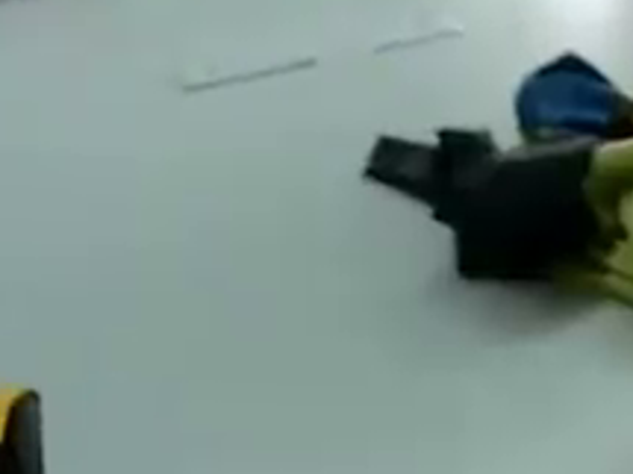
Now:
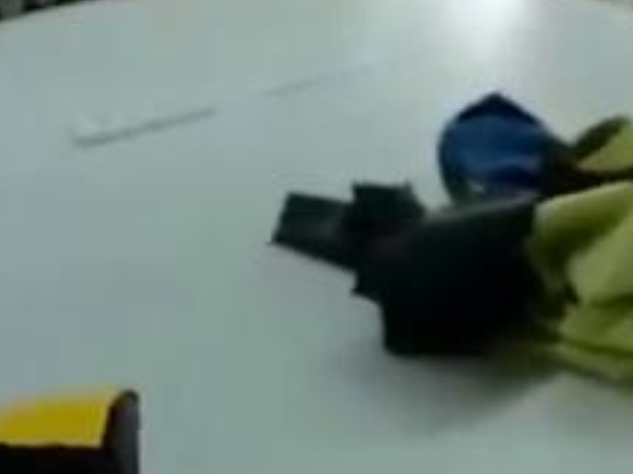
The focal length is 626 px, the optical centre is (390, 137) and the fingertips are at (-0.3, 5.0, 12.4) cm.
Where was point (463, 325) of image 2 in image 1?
[527, 252]
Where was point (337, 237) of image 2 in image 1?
[421, 174]
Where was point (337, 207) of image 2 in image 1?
[422, 149]
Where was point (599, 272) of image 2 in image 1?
out of view
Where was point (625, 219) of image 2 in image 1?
out of view
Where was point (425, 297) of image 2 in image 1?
[495, 228]
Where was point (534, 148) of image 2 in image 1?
[602, 103]
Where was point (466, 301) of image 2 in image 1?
[531, 232]
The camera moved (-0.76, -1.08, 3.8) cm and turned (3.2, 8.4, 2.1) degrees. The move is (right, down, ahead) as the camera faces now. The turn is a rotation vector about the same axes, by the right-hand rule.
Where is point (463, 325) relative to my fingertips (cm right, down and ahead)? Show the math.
Same point in image 1: (527, 252)
Lens distortion: small
Without the rotation = (527, 252) rotated by (-3.2, -8.4, -2.1) degrees = (439, 282)
Parallax in y = 282 - 325 = -43 px
Pixels from centre = 282 - 137 = 145 px
Depth = (focal length · move down - pixels from centre · move ahead) / parallax = (626 · (-1.08) - 145 · 3.8) / (-43) = (-676.08 - 551) / (-43) = -1227.08 / (-43) = 28.5 cm
Right of the camera ≈ 3.5 cm
Down from the camera ≈ 8.9 cm
From the fingertips = (right, down, depth) - fingertips = (3.5, 8.9, 28.5) - (-0.3, 5.0, 12.4) = (3.8, 3.9, 16.1) cm
Between the fingers? no
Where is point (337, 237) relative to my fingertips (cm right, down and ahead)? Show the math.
Same point in image 1: (421, 174)
Lens distortion: small
Without the rotation = (421, 174) rotated by (-3.2, -8.4, -2.1) degrees = (331, 210)
Parallax in y = 210 - 237 = -27 px
Pixels from centre = 210 - 137 = 73 px
Depth = (focal length · move down - pixels from centre · move ahead) / parallax = (626 · (-1.08) - 73 · 3.8) / (-27) = (-676.08 - 277.4) / (-27) = -953.48 / (-27) = 35.3 cm
Right of the camera = (x - centre x) · depth / focal length = (337 - 390) · 35.3 / 626 = -3.0 cm
Down from the camera = (y - centre y) · depth / focal length = (237 - 137) · 35.3 / 626 = 5.6 cm
From the fingertips = (right, down, depth) - fingertips = (-3.0, 5.6, 35.3) - (-0.3, 5.0, 12.4) = (-2.7, 0.6, 22.9) cm
Between the fingers? no
